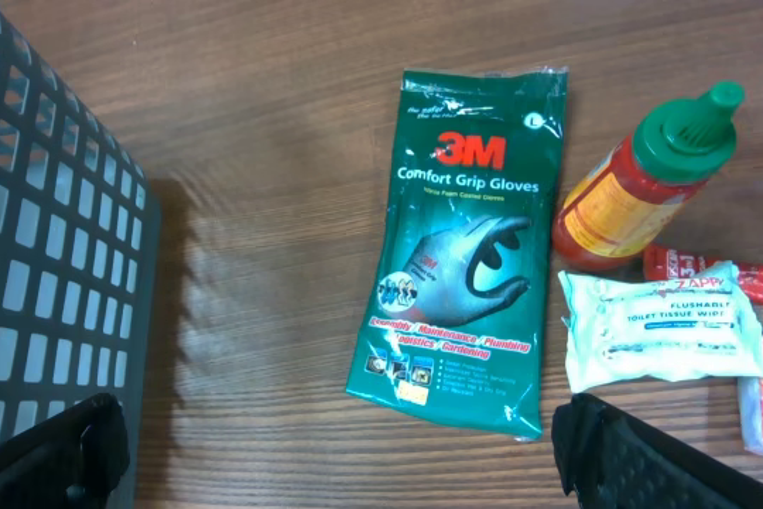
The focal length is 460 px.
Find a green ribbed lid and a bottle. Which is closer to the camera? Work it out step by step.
Green ribbed lid: at (683, 140), depth: about 21.2 cm
Bottle: at (620, 205), depth: about 26.0 cm
Compare the depths: 21.2 < 26.0
Answer: green ribbed lid
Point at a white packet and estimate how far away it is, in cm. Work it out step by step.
Position in the image: (671, 330)
Opposite edges: (668, 280), (675, 380)
Apparent size = sqrt((675 - 668)^2 + (380 - 280)^2) = 100 px
Actual size: about 6.6 cm
Distance from the camera = focal length * actual size / apparent size = 460 * 6.6 / 100 = 30.4 cm
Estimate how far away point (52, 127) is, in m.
0.28
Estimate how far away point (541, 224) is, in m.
0.35
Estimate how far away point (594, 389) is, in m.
0.33
